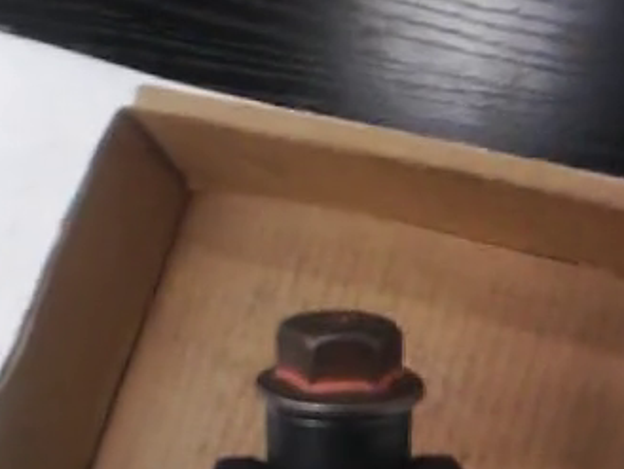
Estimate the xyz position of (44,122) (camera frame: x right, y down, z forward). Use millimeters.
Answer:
(-75, -31, 264)

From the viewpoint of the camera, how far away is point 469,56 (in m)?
0.242

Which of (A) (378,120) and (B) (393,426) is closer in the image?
(B) (393,426)

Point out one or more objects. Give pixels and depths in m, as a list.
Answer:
- cardboard box (91,405): 0.227 m

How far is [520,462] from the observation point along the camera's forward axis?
205 millimetres

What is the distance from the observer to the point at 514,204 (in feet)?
0.626

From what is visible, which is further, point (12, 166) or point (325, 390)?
point (12, 166)

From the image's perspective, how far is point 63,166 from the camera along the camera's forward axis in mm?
258

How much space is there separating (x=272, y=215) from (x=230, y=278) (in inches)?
0.75

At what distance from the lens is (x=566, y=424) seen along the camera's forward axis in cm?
20.5

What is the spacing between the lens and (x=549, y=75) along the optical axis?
235 mm

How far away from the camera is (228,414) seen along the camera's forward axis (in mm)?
225

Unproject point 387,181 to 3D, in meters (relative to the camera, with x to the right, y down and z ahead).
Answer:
(0.017, -0.012, 0.202)

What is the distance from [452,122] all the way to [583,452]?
8.8 centimetres

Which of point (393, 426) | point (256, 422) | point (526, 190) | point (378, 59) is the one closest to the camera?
point (393, 426)

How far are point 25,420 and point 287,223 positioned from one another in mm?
77

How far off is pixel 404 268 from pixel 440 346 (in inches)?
0.82

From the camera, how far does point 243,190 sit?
0.237m
